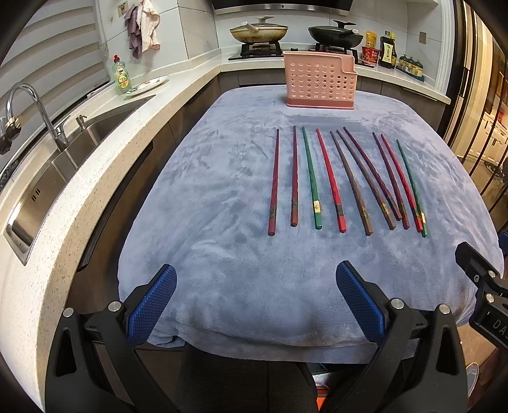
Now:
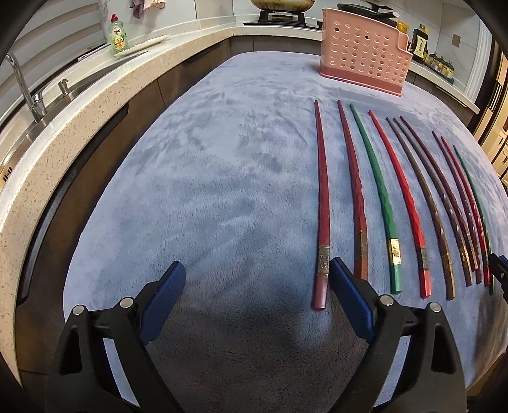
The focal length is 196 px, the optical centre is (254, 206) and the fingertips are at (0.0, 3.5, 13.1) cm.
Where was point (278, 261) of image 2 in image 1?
[250, 215]
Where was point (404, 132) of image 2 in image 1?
[342, 139]
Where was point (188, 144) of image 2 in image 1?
[199, 166]
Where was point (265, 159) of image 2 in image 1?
[244, 170]
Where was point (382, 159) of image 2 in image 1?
[318, 160]
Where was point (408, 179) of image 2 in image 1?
[336, 169]
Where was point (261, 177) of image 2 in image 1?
[241, 179]
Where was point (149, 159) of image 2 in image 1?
[176, 176]
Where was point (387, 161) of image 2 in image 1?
[321, 161]
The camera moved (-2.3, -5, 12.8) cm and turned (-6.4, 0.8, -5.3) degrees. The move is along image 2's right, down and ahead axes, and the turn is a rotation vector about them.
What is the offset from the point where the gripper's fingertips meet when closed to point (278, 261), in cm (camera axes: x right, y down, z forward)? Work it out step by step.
In image 1: (250, 215)
Lens distortion: small
Without the rotation = (250, 215) rotated by (6.4, -0.8, 5.3) degrees = (247, 193)
Disparity in y = 193 - 261 = -68 px
Pixels from centre = 193 - 206 = -13 px
Depth = (focal length * move down - pixels from centre * move ahead) / disparity = (196 * (-5) - (-13) * 12.8) / (-68) = (-980 - (-166.4)) / (-68) = -813.6 / (-68) = 12.0 cm
Right of the camera = (x - centre x) * depth / focal length = (278 - 254) * 12.0 / 196 = 1.5 cm
Down from the camera = (y - centre y) * depth / focal length = (261 - 206) * 12.0 / 196 = 3.4 cm
Offset = (right, down, depth) - fingertips = (1.5, 3.4, 12.0) - (0.0, 3.5, 13.1) = (1.5, -0.1, -1.1) cm
Would closing now pinch that exact spot? yes
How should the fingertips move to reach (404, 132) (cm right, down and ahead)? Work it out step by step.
In image 1: (342, 139)
Lens distortion: too large to triangulate
Depth by eye ~ 19.0 cm
Right of the camera ~ 19.9 cm
Down from the camera ~ -9.8 cm
Offset = (right, down, depth) - fingertips = (19.9, -9.8, 19.0) - (0.0, 3.5, 13.1) = (19.9, -13.3, 5.9) cm
Would closing now pinch that exact spot? no
